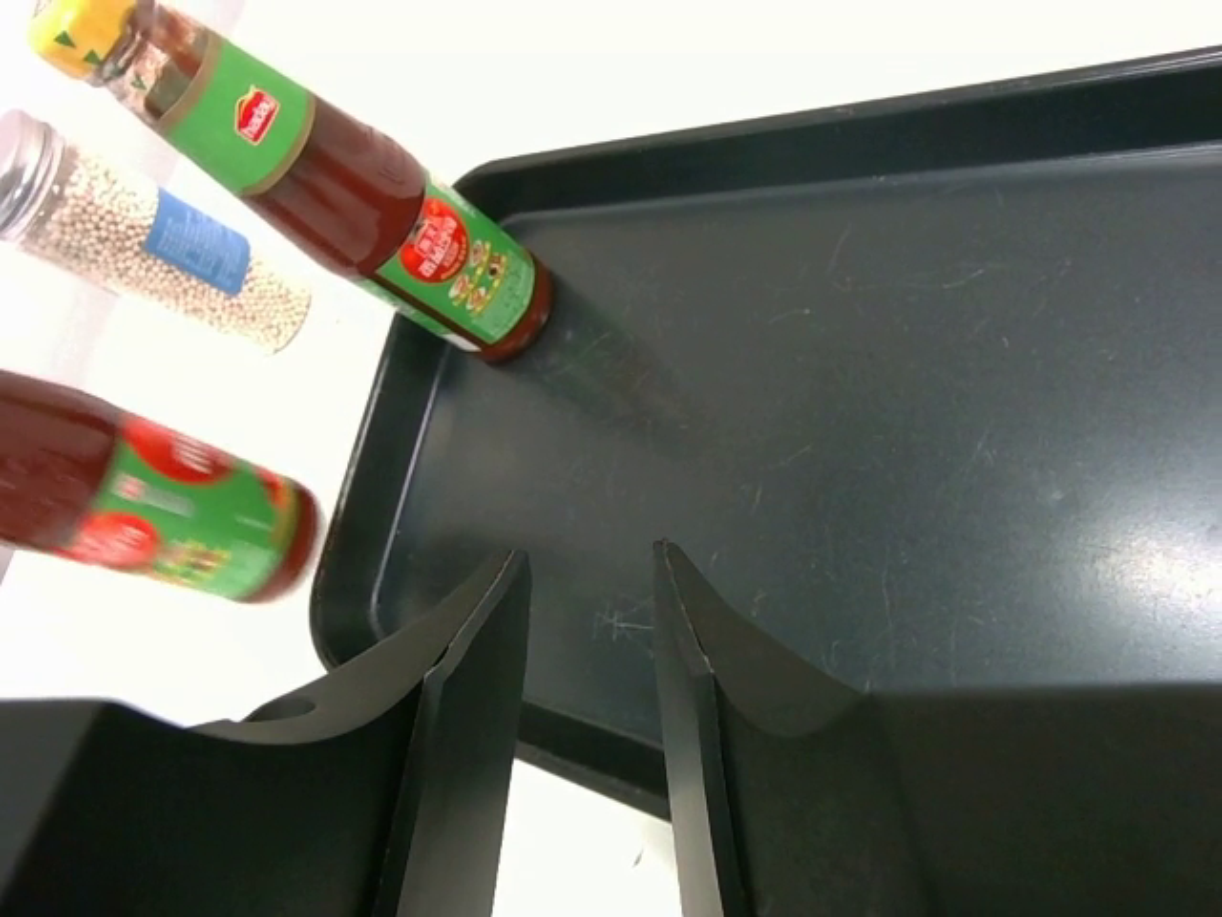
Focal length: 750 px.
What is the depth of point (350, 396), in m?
0.392
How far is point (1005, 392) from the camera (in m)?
0.227
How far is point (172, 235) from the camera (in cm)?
36.7
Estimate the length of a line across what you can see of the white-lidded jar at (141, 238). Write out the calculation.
Actual span ~ 5.5 cm
Edge pixels: (116, 290), (165, 191)
Apparent span = sqrt((165 - 116)**2 + (290 - 191)**2) = 110 px
